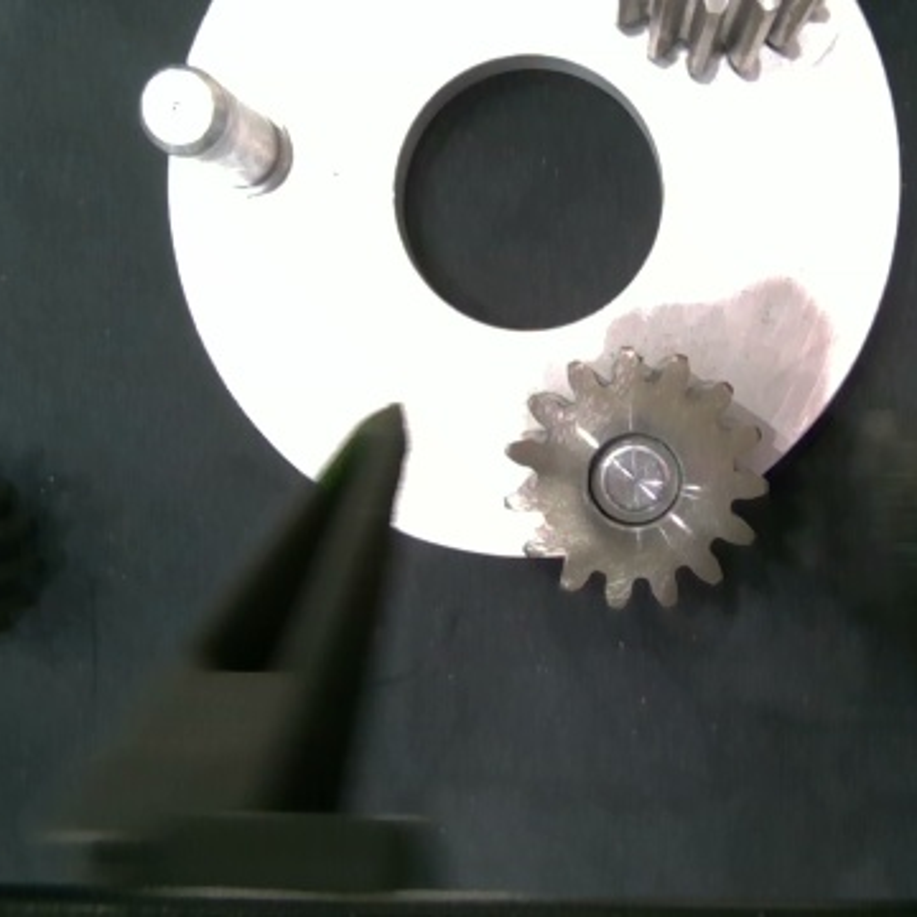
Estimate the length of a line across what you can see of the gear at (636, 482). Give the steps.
Physical size ≈ 3.4 cm
Edge pixels: (630, 349), (642, 578)
Apparent size = √((642 - 630)² + (578 - 349)²) = 229 px
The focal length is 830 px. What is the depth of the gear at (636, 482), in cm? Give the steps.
Distance from the camera = focal length · physical size / apparent size = 830 · 3.4 / 229 = 12.3 cm
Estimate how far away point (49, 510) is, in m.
0.168
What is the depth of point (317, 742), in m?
0.078
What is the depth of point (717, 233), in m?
0.148
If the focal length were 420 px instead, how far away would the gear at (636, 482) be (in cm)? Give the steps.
Distance from the camera = focal length · physical size / apparent size = 420 · 3.4 / 229 = 6.2 cm
